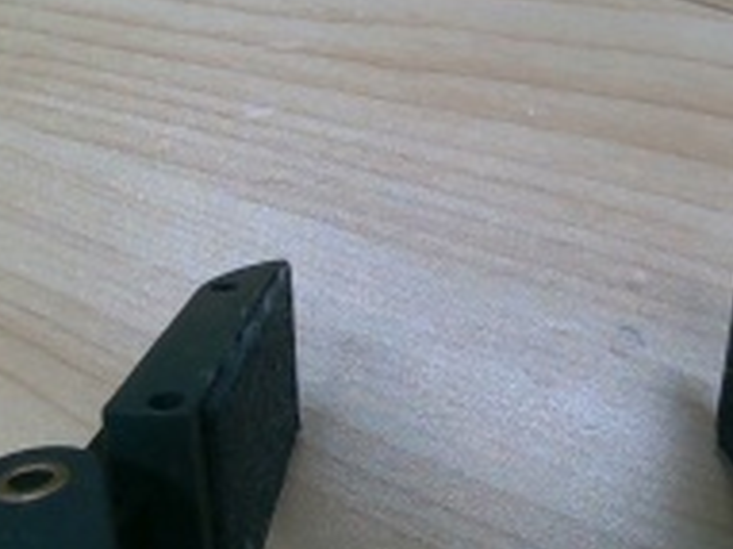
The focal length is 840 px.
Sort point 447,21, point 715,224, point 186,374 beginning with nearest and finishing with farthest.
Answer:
point 186,374 < point 715,224 < point 447,21

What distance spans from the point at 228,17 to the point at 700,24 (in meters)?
0.08

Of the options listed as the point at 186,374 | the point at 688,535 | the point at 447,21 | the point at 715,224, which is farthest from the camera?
the point at 447,21

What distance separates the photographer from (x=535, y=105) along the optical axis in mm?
132

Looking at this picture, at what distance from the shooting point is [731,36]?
13.7cm

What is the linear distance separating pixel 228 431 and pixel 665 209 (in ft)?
0.26

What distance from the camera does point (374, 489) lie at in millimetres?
102

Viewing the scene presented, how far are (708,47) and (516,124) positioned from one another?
37 mm

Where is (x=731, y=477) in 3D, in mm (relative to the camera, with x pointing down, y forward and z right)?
(25, 99, 45)

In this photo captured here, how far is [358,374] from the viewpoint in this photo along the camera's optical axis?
0.11 metres

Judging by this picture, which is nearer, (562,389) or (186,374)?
(186,374)

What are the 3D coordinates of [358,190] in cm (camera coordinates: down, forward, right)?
(-1.3, 12.6, -0.1)

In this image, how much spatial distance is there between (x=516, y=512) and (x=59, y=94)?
0.10 m

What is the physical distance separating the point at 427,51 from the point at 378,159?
0.078 ft

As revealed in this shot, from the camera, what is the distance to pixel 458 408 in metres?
0.11

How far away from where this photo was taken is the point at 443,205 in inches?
4.85

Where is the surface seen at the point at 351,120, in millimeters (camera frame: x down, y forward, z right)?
(-24, 133, -2)

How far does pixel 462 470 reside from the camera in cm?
10.2

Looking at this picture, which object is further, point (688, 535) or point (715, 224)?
point (715, 224)

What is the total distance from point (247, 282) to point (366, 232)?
0.118 feet

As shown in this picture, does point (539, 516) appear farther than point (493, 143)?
No

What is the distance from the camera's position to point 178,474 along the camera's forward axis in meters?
0.07

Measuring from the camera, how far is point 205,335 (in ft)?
0.26
